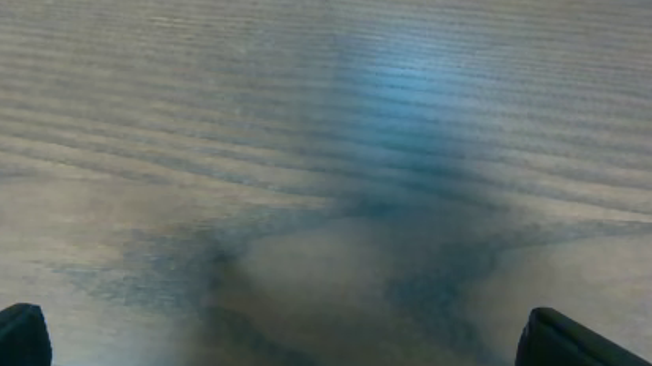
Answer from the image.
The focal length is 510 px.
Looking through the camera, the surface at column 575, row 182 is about 21.4 cm away.
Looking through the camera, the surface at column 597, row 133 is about 22.2 cm away.
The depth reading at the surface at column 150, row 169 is 20.2 cm.
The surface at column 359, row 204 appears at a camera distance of 20.3 cm.
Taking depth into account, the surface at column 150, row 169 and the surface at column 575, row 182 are 17.0 cm apart.
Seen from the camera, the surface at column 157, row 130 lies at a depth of 20.8 cm.
